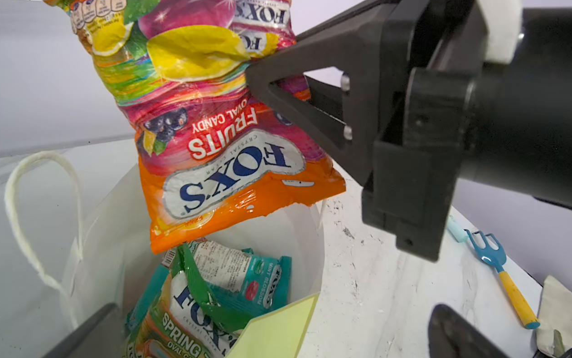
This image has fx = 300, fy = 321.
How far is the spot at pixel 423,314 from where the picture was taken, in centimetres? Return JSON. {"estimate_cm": 56.6}
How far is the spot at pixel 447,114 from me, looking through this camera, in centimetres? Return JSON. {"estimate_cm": 6.9}
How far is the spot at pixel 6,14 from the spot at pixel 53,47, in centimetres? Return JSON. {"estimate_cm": 7.2}
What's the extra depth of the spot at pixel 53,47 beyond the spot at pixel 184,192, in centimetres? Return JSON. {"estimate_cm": 32.3}
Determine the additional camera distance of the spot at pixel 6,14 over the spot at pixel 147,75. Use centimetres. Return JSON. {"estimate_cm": 29.1}
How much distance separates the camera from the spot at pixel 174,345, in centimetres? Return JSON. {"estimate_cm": 27.3}
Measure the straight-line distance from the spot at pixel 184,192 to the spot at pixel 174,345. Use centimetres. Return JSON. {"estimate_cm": 16.1}
